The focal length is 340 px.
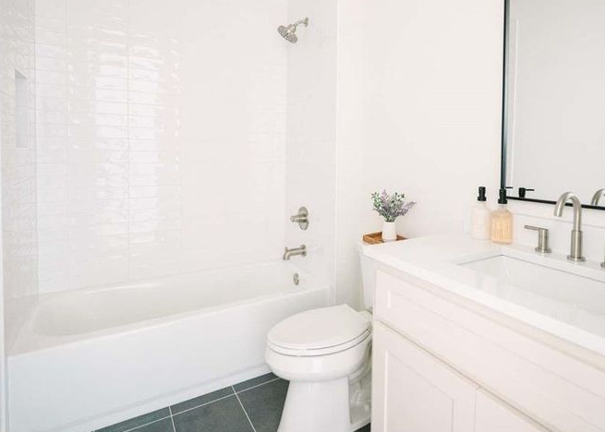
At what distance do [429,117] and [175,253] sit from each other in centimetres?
172

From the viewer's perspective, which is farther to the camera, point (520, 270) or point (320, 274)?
point (320, 274)

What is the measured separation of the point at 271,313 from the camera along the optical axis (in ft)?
6.29

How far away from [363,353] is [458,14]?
1544 millimetres

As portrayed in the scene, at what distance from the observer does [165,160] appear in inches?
84.1

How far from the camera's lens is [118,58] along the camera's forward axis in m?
1.93

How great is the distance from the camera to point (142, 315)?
2.09m

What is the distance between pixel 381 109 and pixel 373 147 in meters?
0.22

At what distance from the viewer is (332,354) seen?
1.42 meters

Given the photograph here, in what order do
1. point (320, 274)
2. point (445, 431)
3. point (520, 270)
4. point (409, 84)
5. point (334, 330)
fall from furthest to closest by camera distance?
1. point (320, 274)
2. point (409, 84)
3. point (334, 330)
4. point (520, 270)
5. point (445, 431)

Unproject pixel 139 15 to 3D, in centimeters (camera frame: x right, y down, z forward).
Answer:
(-98, -122, 196)

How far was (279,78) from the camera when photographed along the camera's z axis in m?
2.46

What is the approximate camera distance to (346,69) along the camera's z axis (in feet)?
6.53

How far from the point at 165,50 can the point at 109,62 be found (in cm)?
34

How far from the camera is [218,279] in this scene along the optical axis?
7.63 feet

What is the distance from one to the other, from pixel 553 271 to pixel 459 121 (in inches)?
29.1

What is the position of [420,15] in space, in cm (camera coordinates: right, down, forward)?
(59, -101, 168)

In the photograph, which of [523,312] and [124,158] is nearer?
[523,312]

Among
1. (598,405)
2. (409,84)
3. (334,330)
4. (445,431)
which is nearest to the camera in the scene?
(598,405)

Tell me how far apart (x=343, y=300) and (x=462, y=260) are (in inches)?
42.3

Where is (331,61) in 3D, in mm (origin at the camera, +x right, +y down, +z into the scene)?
(169, -928, 2005)

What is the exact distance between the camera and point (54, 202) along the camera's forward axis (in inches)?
73.3

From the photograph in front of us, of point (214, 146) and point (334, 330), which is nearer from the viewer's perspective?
point (334, 330)
